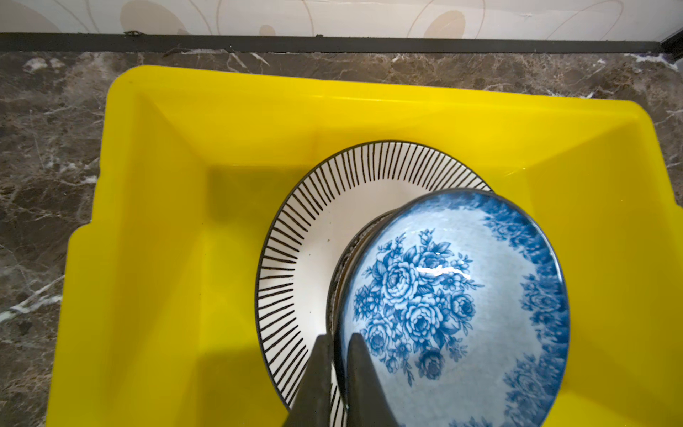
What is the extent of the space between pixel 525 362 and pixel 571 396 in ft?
0.59

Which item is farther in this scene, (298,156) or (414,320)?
(298,156)

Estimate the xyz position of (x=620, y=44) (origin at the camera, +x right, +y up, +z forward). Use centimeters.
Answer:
(42.8, 23.9, 36.5)

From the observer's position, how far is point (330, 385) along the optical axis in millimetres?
70

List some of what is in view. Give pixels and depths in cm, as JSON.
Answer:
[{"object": "blue floral bowl", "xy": [461, 295], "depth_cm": 14.3}, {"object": "yellow plastic bin", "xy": [259, 84], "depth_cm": 13.4}, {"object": "black-striped plate", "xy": [295, 259], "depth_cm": 17.4}]

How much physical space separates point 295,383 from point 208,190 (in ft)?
0.51

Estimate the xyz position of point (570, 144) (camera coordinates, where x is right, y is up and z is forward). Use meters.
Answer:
(0.211, 0.058, 0.219)

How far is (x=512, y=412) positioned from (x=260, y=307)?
14.0 centimetres

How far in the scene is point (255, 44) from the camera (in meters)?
0.27

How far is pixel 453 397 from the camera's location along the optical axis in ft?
0.42

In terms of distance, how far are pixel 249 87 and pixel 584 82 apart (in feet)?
1.42

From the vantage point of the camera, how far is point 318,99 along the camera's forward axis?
0.14 metres

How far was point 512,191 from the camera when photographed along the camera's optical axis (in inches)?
10.31

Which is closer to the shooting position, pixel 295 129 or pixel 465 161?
pixel 295 129

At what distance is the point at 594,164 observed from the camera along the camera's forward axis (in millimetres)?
210

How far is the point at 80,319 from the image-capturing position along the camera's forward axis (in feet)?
0.33

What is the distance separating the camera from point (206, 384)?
0.597 ft
